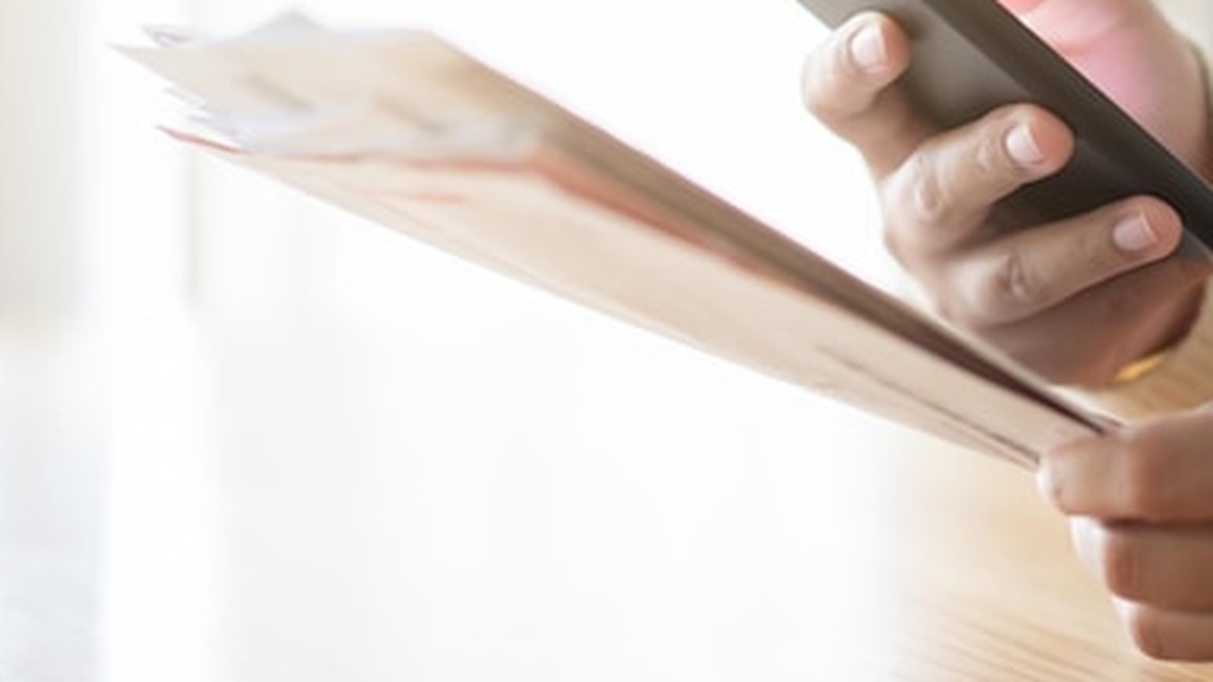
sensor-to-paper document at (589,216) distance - 65.4cm
